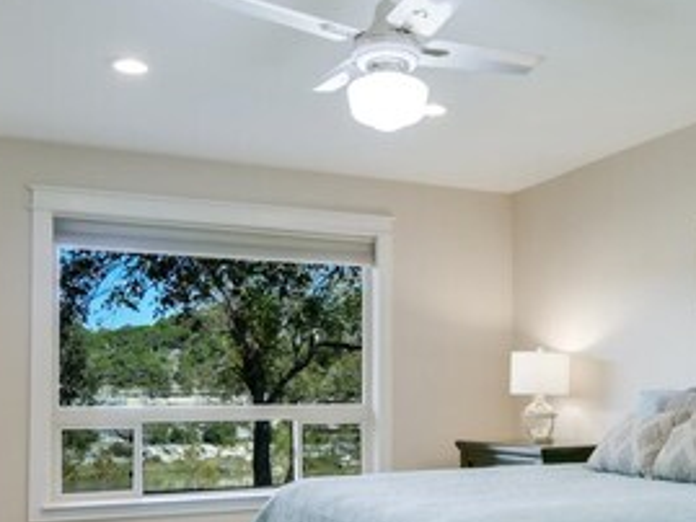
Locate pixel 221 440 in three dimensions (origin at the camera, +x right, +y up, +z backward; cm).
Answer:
(-69, -100, -489)

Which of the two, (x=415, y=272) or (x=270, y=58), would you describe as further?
(x=415, y=272)

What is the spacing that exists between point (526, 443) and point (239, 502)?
1.62 meters

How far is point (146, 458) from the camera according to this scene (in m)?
4.72

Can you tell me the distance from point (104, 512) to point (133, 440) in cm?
41

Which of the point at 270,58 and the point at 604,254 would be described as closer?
the point at 270,58

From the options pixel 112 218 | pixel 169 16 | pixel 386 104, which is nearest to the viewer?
pixel 386 104

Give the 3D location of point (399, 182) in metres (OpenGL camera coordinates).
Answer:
(0.31, 0.45, -5.35)

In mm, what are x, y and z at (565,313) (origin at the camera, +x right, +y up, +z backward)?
(1242, -308, -5024)

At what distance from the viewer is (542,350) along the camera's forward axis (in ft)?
16.9

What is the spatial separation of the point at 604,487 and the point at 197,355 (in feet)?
8.39

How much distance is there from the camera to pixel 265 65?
3.56 meters

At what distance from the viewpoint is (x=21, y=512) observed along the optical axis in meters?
4.35

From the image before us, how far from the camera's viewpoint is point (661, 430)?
11.3 feet

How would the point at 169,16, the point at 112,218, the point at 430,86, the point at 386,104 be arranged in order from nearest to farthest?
the point at 386,104 → the point at 169,16 → the point at 430,86 → the point at 112,218

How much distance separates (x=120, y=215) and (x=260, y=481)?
63.3 inches

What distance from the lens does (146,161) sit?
4.83 metres

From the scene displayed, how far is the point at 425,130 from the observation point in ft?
14.4

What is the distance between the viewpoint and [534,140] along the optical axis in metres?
4.50

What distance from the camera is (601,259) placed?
4759 mm

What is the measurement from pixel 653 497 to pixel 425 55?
153cm

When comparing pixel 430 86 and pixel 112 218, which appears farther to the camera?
pixel 112 218

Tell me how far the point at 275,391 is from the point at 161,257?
0.96m
